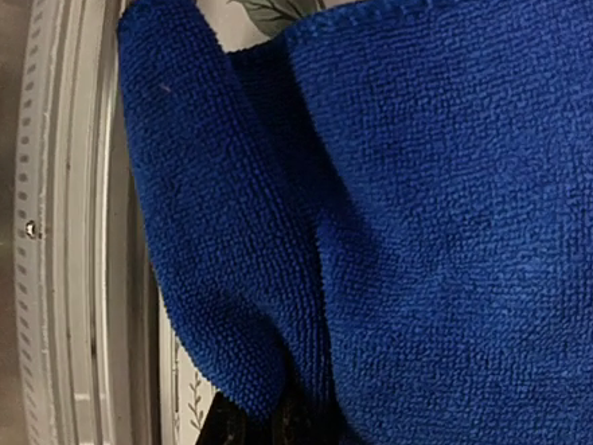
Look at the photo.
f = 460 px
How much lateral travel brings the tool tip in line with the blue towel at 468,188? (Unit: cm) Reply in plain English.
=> Measured left/right from the fingertips, the blue towel at 468,188 sits 3.5 centimetres to the right.
